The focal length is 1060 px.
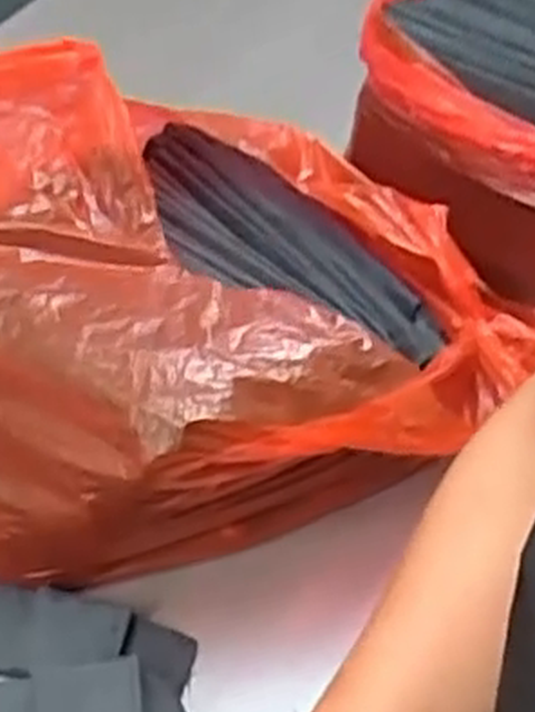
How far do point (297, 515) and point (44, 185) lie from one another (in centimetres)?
22.0

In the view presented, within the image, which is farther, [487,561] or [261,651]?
[261,651]

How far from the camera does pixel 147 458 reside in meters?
0.45

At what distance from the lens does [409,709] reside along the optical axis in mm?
328

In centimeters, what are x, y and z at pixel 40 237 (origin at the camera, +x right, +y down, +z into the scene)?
(-10.6, -5.4, 49.2)

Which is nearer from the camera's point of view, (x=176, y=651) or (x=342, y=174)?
(x=176, y=651)

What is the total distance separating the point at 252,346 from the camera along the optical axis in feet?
1.53

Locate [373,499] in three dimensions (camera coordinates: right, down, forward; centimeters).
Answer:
(5.8, 8.0, 58.8)

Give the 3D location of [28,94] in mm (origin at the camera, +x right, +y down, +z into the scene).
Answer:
(-114, -123, 507)

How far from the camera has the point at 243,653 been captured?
53.9 cm

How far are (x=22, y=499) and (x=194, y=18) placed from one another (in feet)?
2.42

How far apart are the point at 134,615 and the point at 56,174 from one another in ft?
0.72

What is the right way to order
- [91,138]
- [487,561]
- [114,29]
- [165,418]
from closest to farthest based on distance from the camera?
[487,561]
[165,418]
[91,138]
[114,29]

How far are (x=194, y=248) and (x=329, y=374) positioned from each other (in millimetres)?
122

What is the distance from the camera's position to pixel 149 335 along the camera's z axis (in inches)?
18.47

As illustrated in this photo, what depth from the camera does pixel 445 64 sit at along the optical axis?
55.6 cm

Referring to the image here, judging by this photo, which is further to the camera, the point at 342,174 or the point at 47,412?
the point at 342,174

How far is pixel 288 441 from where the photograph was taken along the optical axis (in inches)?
18.59

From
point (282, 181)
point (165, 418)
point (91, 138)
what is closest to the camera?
point (165, 418)

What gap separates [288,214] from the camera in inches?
23.23

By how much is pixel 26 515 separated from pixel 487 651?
0.792 feet

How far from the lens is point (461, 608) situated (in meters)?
0.34

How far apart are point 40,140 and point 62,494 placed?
0.17 m
